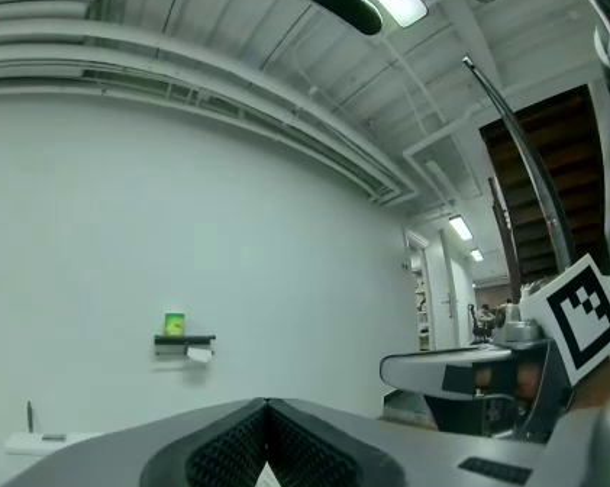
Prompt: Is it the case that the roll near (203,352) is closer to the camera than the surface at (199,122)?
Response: yes

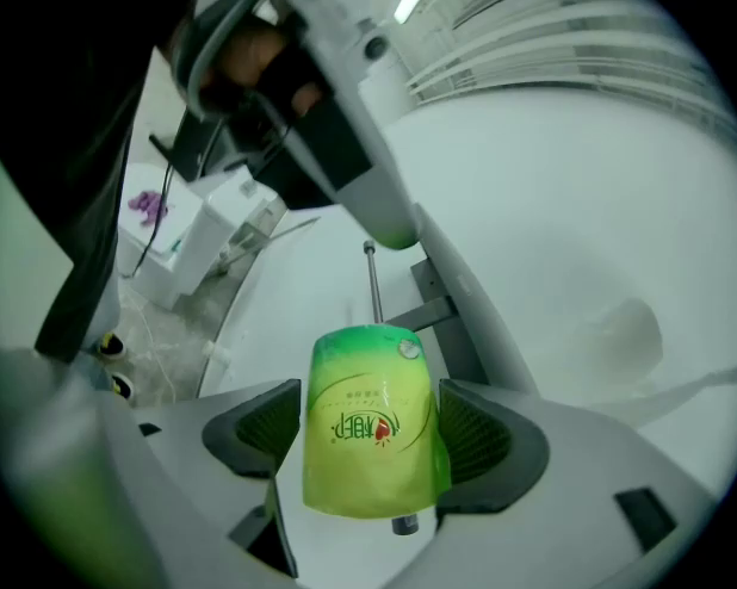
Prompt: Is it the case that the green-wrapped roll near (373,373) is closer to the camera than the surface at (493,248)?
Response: yes

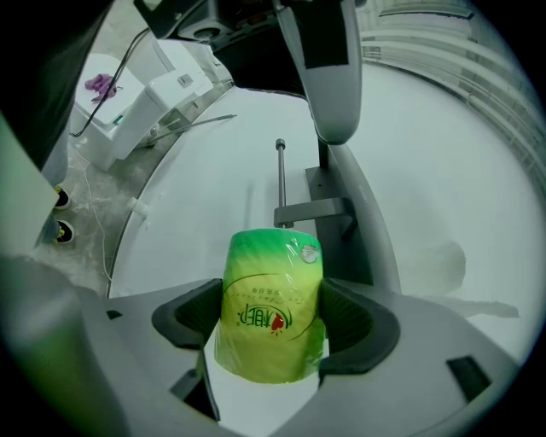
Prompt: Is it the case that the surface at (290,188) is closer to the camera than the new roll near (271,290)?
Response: no

